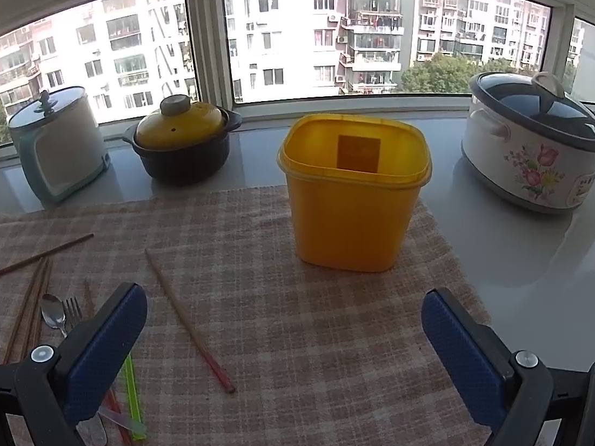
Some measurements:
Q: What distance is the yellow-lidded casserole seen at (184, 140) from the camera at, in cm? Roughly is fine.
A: 46 cm
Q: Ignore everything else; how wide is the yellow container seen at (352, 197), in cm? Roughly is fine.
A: 12 cm
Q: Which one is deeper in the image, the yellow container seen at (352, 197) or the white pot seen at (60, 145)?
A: the white pot
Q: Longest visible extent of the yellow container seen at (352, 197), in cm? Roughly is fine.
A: 17 cm
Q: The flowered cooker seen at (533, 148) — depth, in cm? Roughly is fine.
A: 35 cm
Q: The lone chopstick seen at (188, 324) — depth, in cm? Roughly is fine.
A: 31 cm
